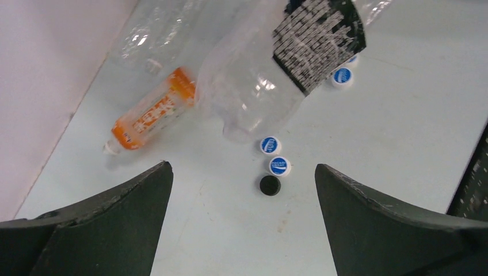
Measured against the claw, the black cap lies right.
From the hand's current position, the dark printed label is to the right.
Along the camera's viewing axis, the orange bottle is 0.415 metres out.
